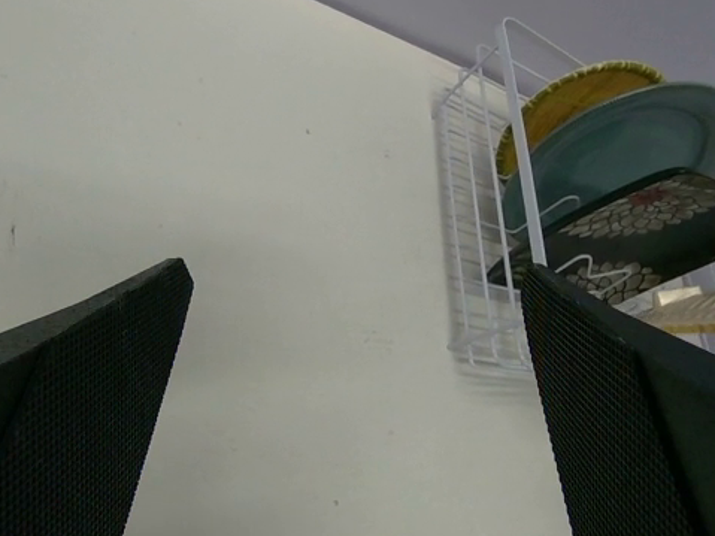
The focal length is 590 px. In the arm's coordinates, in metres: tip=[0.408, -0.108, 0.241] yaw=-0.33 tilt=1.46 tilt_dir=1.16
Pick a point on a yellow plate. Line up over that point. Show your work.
Yellow plate: at (591, 85)
Going straight down, the gripper lands at: (101, 414)
Offset right in the image ≈ 0.302 m
Offset up in the image ≈ 0.298 m
Image right, in the arm's axes = (cos(yaw), sin(yaw)) = (cos(-0.33), sin(-0.33)) = (0.946, -0.324)
Image up, in the arm's axes = (-sin(yaw), cos(yaw)) = (0.324, 0.946)
Move = offset right * image right + offset up * image up = 0.302 * (0.946, -0.324) + 0.298 * (0.324, 0.946) = (0.382, 0.184) m
New position = tip + move = (0.408, -0.108) + (0.382, 0.184) = (0.790, 0.076) m
Distance to move = sqrt(0.382^2 + 0.184^2) = 0.424 m
Lined up to begin with (within 0.02 m)? 0.424 >= 0.02, so no
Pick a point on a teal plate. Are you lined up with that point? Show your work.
Teal plate: at (651, 130)
Going straight down, the gripper lands at: (101, 414)
Offset right in the image ≈ 0.345 m
Offset up in the image ≈ 0.256 m
Image right, in the arm's axes = (cos(yaw), sin(yaw)) = (cos(-0.33), sin(-0.33)) = (0.946, -0.324)
Image up, in the arm's axes = (-sin(yaw), cos(yaw)) = (0.324, 0.946)
Move = offset right * image right + offset up * image up = 0.345 * (0.946, -0.324) + 0.256 * (0.324, 0.946) = (0.409, 0.130) m
New position = tip + move = (0.408, -0.108) + (0.409, 0.130) = (0.817, 0.022) m
Distance to move = sqrt(0.409^2 + 0.130^2) = 0.429 m
Lined up (within 0.02 m)? 0.429 >= 0.02, so no
